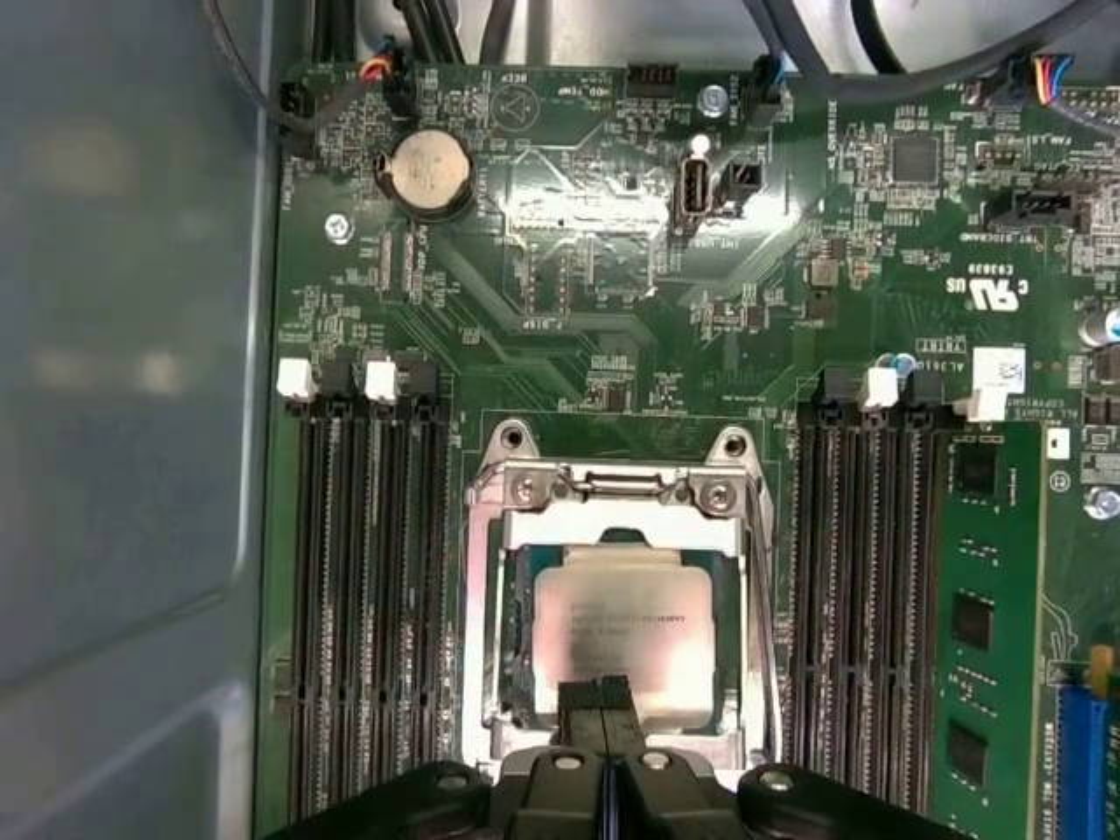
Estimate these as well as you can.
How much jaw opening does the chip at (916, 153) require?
About 0.5 in
